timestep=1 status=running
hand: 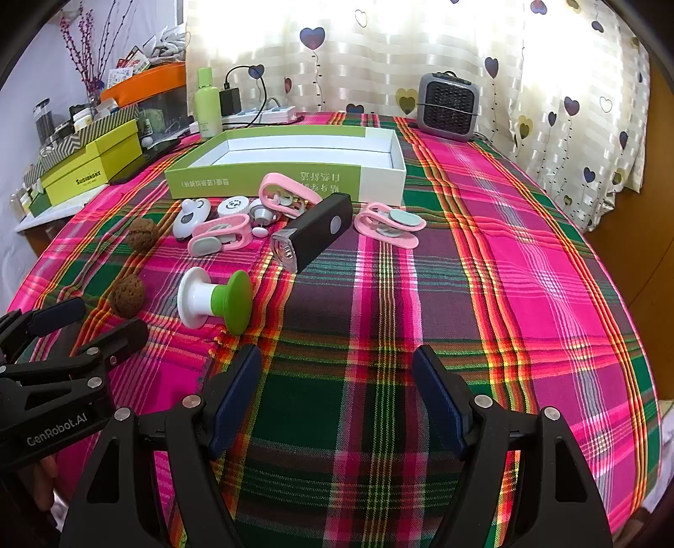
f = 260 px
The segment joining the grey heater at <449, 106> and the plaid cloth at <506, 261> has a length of 38 cm.
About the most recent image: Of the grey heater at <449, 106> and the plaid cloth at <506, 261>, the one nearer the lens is the plaid cloth.
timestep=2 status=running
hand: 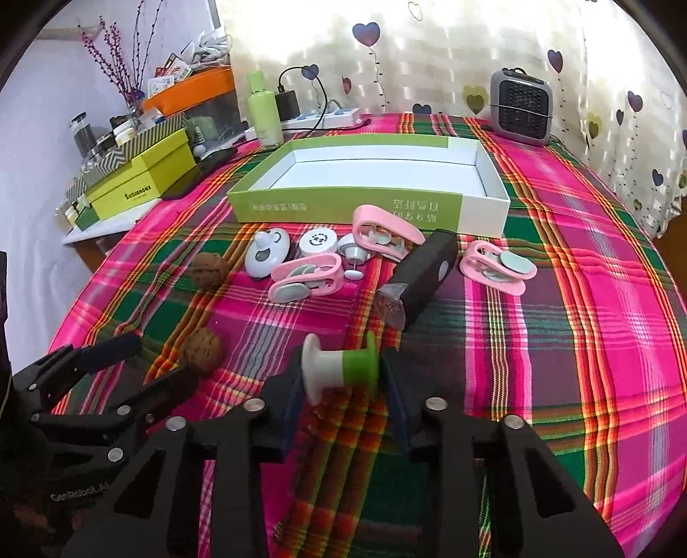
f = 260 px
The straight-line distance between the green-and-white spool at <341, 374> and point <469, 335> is 8 cm.
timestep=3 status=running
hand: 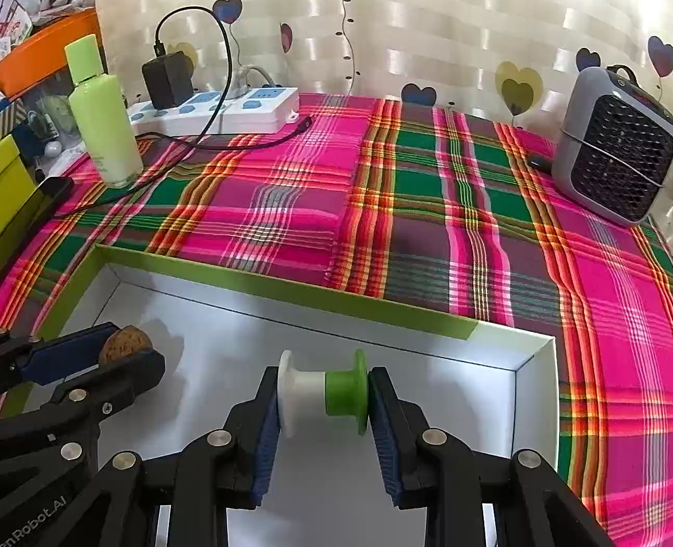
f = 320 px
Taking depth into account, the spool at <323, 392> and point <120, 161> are 27 cm apart.
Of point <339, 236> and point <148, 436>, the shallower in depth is point <148, 436>.
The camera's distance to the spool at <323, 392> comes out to 10 cm.
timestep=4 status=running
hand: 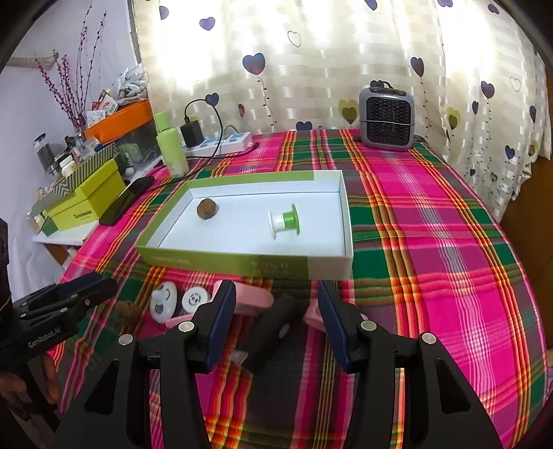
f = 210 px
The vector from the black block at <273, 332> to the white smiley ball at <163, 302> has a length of 11 cm.
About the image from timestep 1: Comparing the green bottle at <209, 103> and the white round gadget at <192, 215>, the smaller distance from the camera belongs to the white round gadget.
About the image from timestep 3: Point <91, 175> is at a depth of 27 cm.
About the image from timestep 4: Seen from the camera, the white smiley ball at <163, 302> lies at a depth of 17 cm.
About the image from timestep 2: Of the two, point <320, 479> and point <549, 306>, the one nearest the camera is point <320, 479>.
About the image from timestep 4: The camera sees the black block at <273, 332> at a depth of 14 cm.
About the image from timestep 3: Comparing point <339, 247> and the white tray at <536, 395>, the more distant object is point <339, 247>.
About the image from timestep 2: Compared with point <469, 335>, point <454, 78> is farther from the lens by 29 cm.
